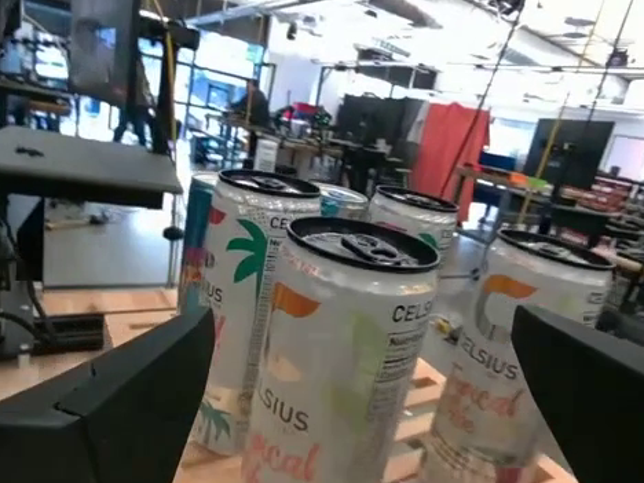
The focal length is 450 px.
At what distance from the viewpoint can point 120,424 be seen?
0.222 ft

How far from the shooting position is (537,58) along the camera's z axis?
4867 millimetres

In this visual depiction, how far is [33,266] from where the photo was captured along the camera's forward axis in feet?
4.54

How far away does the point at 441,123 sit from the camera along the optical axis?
4.74 meters

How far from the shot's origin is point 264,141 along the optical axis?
12.484 feet

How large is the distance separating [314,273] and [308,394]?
0.04m

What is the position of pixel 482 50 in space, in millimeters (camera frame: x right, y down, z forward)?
(1877, -2238, 5185)

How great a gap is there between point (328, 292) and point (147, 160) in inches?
48.66

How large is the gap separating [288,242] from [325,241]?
0.01 metres

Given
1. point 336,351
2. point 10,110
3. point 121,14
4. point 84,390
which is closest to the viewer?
point 84,390

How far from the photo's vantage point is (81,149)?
118.8 centimetres

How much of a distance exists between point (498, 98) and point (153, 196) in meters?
4.93

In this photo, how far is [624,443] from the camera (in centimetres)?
7.1

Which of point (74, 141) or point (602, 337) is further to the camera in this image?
point (74, 141)

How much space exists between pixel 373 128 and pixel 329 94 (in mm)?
940

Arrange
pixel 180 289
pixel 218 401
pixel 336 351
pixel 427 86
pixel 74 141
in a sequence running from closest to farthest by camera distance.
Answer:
1. pixel 336 351
2. pixel 218 401
3. pixel 180 289
4. pixel 74 141
5. pixel 427 86

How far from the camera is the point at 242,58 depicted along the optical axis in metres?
5.12

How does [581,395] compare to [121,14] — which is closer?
[581,395]

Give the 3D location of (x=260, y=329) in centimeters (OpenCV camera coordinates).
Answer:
(-3.2, 4.6, 23.2)

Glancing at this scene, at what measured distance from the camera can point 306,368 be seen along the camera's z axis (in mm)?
143

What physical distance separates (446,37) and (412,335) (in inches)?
224.79

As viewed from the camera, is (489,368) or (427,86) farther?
(427,86)

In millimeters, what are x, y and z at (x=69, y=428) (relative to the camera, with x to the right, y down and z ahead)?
(-32, 24, 57)
